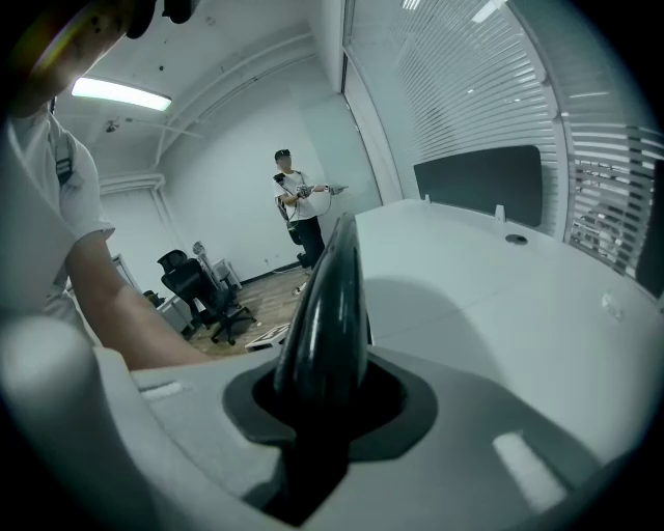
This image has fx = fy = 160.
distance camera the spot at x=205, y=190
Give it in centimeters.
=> 231 centimetres
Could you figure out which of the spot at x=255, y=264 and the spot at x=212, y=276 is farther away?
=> The spot at x=255, y=264
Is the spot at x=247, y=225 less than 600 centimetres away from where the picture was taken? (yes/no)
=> Yes
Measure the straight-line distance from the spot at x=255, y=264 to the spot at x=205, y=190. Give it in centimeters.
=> 179 centimetres
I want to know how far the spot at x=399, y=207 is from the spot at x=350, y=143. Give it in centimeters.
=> 171 centimetres
